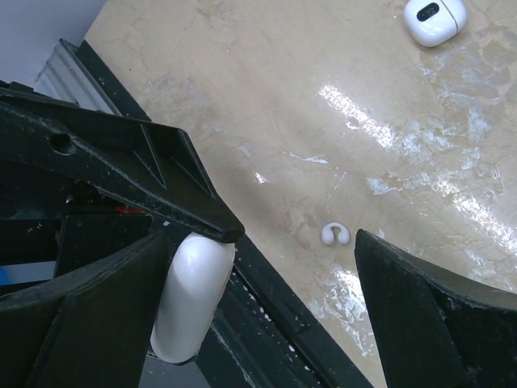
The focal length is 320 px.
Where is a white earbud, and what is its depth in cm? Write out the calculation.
Pixel: (327, 234)
Endpoints: (321, 234), (349, 234)
Size in pixels = 349 - 321 = 28 px
Real size ~ 2.7 cm
Distance from the camera = focal length * real size / size in pixels = 320 * 2.7 / 28 = 30.9 cm
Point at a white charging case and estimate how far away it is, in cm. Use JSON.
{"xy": [433, 20], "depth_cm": 28.6}
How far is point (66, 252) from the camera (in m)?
0.171
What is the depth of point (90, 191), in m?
0.179
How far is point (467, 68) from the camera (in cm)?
29.1
